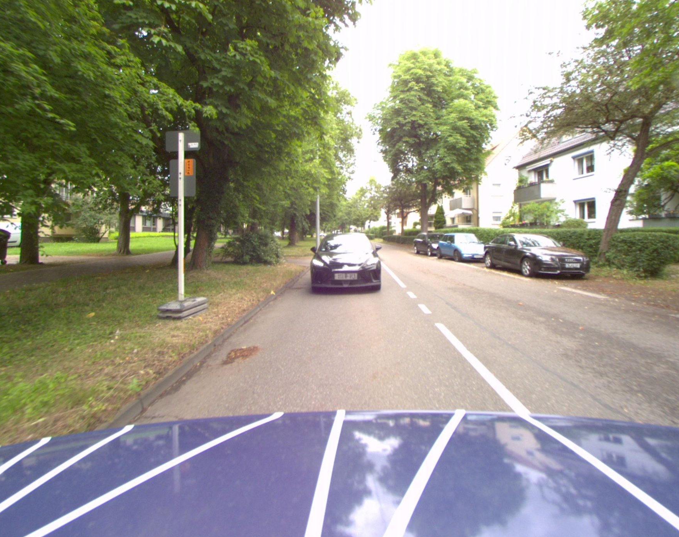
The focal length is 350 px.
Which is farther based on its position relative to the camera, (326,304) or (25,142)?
(326,304)

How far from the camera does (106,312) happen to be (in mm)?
6811

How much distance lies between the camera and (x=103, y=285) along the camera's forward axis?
927 centimetres

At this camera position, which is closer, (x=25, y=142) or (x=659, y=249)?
(x=25, y=142)

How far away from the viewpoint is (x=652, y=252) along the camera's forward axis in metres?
9.99

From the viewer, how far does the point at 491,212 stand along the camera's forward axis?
35586 mm

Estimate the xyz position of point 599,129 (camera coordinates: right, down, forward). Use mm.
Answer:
(8894, -4757, 11583)

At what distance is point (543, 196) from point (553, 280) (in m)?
15.2

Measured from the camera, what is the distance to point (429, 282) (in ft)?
36.4

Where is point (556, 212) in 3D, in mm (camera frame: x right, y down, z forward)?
(13516, -3540, 21643)

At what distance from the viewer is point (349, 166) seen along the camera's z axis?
133 feet

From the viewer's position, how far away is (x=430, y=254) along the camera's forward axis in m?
21.2

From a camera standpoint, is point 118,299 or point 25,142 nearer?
point 25,142

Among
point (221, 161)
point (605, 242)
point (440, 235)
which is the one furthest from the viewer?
point (440, 235)

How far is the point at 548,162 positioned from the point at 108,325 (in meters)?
27.7

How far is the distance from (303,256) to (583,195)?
18.0 meters

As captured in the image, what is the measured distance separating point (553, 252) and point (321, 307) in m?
8.19

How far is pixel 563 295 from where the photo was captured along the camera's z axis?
881cm

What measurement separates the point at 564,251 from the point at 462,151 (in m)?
15.2

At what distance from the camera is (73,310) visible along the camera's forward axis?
22.1 ft

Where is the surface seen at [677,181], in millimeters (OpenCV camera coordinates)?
(13914, -3584, 14148)

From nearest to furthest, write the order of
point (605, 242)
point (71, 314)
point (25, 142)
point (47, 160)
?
1. point (25, 142)
2. point (47, 160)
3. point (71, 314)
4. point (605, 242)

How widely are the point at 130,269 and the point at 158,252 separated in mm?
10736
